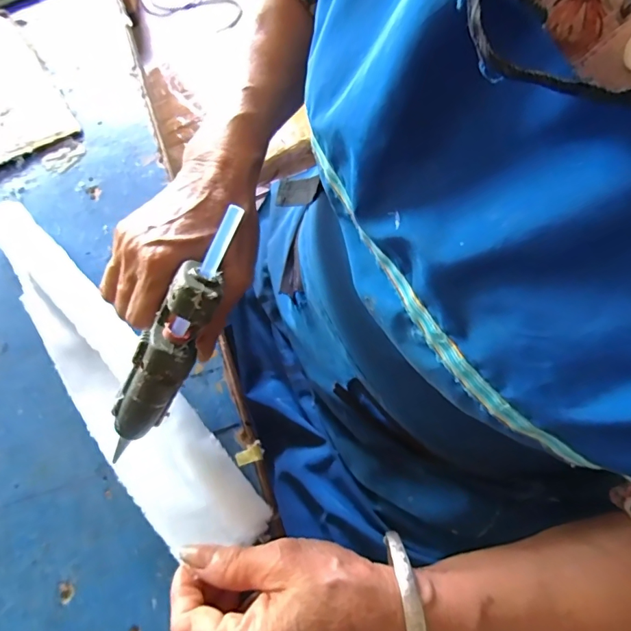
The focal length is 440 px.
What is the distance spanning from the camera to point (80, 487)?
0.962 ft

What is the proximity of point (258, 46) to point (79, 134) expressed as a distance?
23.9cm

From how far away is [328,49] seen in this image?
8.24 inches

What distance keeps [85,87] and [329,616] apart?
1.735 ft

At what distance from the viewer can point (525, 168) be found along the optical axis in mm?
152

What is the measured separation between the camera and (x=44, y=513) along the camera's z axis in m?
0.286

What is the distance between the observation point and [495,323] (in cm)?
17.6

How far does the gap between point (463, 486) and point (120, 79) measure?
0.525 metres

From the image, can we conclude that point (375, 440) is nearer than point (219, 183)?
No

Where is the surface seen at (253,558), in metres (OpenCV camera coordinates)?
(-0.032, 0.124, 0.225)

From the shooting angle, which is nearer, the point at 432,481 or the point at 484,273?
the point at 484,273

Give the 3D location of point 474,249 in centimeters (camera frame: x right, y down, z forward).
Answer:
(6.1, -2.6, 16.8)

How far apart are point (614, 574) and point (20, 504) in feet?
1.164

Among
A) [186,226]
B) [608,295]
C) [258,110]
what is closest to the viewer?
[608,295]

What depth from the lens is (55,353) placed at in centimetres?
31.8

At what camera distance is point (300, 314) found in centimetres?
35.0

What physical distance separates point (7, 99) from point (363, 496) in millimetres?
528

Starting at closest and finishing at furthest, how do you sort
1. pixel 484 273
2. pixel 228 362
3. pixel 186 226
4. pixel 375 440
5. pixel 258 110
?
pixel 484 273 → pixel 186 226 → pixel 258 110 → pixel 228 362 → pixel 375 440

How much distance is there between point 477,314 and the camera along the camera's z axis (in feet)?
0.589

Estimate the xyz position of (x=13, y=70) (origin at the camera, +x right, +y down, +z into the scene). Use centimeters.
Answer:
(-33.4, -27.1, 48.3)

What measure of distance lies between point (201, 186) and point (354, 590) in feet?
0.752

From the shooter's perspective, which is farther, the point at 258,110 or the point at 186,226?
the point at 258,110

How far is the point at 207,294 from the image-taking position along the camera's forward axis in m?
0.215
